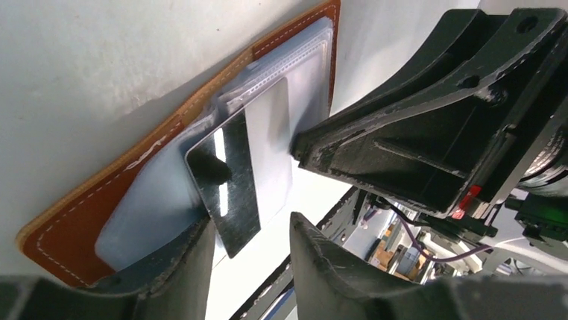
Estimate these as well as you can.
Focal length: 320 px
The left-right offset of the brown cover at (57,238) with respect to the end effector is 5.4cm left.
